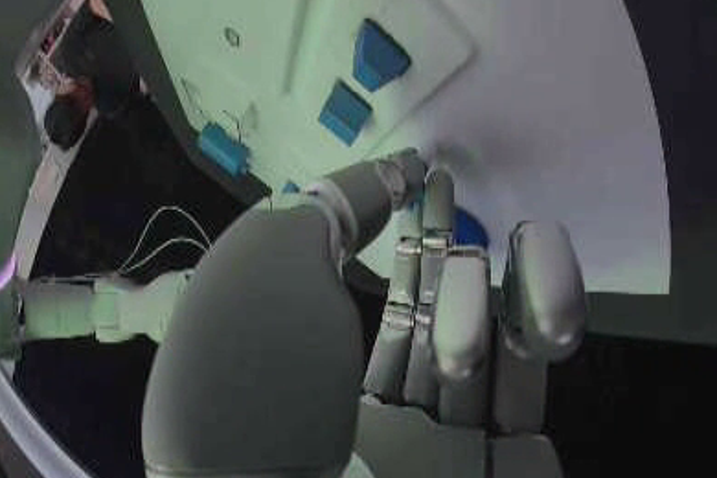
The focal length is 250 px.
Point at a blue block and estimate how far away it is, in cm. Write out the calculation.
Pixel: (377, 59)
Edge pixels: (357, 41), (394, 77)
Apparent size = sqrt((394 - 357)**2 + (77 - 41)**2) = 52 px
True size ~ 1.7 cm
Depth = focal length * true size / apparent size = 250 * 1.7 / 52 = 8.2 cm
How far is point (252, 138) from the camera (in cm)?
23.7
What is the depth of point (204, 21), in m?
0.11
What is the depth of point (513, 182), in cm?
11.0
